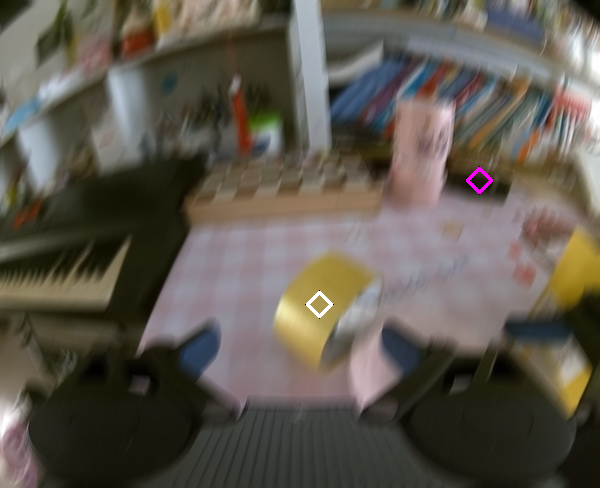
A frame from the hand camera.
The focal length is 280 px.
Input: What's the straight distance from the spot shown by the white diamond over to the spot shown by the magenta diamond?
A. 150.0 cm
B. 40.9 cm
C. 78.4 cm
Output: B
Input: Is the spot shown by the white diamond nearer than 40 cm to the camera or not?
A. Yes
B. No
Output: A
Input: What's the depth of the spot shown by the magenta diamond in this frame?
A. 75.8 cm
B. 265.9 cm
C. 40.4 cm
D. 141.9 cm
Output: C
